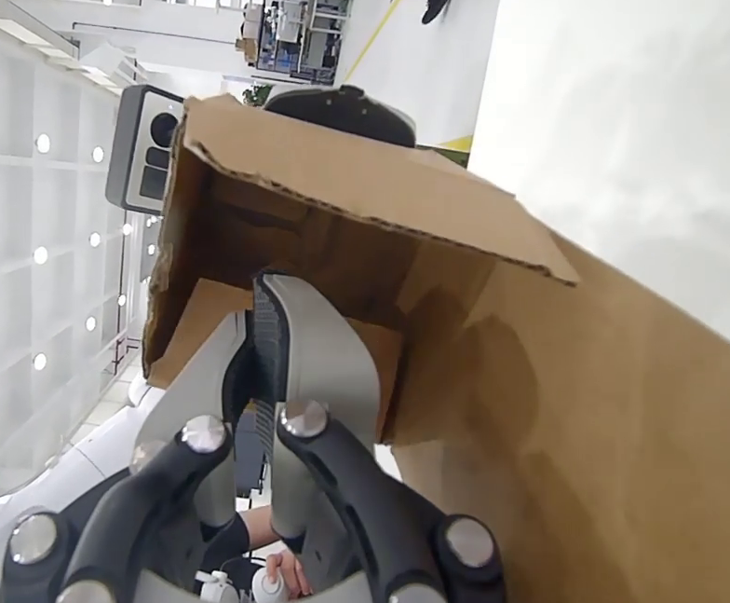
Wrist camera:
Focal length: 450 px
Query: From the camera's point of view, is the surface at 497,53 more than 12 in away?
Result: Yep
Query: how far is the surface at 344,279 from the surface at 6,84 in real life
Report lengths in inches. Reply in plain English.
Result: Around 206.4 in.
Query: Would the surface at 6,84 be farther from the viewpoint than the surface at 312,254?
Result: Yep
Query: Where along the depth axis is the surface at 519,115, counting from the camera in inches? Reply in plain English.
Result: 19.4 in.
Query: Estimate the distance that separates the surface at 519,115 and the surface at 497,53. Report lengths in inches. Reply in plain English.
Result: Around 4.2 in, point to point.
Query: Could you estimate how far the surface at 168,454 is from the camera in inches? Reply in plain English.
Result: 2.9 in.
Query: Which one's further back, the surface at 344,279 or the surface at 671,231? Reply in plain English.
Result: Farther: the surface at 671,231
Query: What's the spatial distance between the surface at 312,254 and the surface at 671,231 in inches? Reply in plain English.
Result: Looks like 10.2 in.
